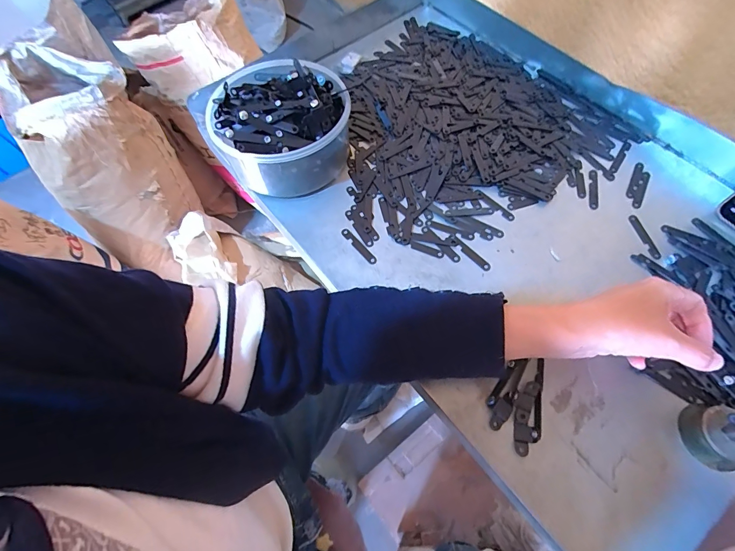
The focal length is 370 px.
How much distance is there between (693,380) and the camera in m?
0.309

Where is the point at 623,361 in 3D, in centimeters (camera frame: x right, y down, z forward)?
(22.6, 7.6, 32.4)

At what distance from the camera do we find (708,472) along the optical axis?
0.921 feet

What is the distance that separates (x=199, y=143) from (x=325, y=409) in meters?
1.091

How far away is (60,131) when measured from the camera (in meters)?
0.828

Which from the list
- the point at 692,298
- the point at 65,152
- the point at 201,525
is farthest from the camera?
the point at 65,152

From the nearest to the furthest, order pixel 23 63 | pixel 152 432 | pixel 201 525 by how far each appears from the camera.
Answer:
pixel 152 432 → pixel 201 525 → pixel 23 63

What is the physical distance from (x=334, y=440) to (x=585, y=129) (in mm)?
988

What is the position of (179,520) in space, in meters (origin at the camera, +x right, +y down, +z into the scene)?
(-0.105, 0.137, 0.206)

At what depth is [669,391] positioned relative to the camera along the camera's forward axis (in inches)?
12.23

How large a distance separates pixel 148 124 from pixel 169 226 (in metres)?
0.291

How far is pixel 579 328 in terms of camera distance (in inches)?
9.98

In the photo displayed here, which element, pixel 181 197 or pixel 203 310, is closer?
pixel 203 310

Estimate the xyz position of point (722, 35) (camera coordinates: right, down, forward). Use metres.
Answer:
(0.851, -0.574, 0.880)

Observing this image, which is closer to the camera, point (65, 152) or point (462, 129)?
point (462, 129)

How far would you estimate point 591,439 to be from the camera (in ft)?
0.965

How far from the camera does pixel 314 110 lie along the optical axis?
369 mm

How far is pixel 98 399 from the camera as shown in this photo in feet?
0.570

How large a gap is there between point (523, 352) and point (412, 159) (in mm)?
258

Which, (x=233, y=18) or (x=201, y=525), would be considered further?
(x=233, y=18)

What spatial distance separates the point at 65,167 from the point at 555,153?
1061 millimetres

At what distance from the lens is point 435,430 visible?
3.464ft

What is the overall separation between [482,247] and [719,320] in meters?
0.213
